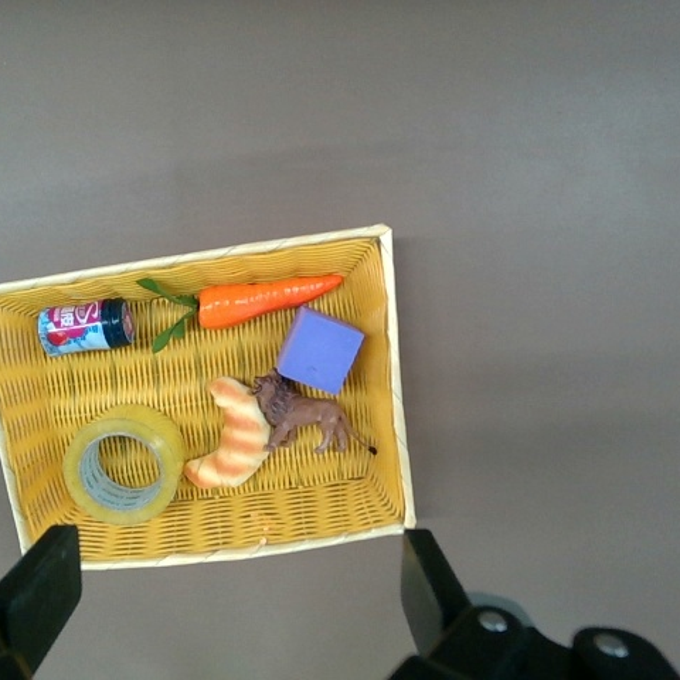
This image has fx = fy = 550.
the tape located at x=116, y=503 how wide
(1) 6 centimetres
(2) 21 centimetres
(3) 11 centimetres
=> 3
I'm curious how wide the purple block located at x=322, y=346 is.
(1) 5 centimetres
(2) 6 centimetres
=> 2
